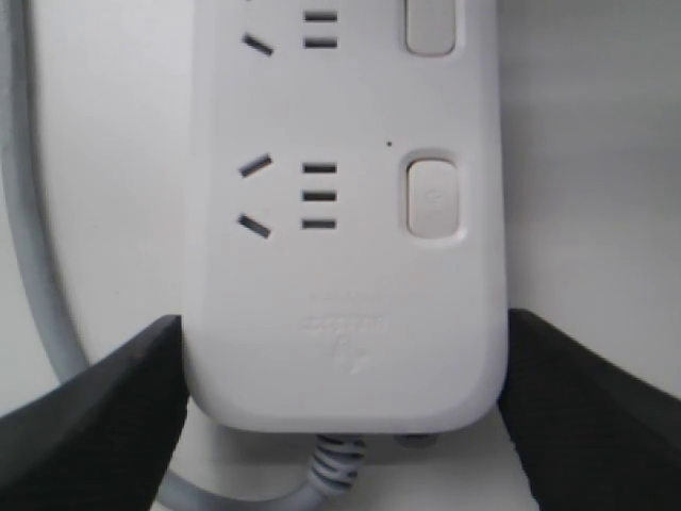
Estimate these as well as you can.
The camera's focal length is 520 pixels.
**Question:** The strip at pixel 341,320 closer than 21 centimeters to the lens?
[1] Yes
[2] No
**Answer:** [1]

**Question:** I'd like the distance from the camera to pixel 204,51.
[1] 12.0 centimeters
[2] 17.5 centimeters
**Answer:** [1]

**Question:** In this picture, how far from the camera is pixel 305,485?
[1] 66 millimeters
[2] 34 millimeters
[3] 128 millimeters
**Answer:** [3]

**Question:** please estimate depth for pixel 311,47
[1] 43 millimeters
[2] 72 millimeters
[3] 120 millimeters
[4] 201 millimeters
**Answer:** [3]

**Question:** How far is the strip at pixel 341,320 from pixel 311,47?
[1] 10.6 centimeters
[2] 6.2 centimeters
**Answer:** [2]

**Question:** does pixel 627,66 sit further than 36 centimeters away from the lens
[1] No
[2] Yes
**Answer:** [1]

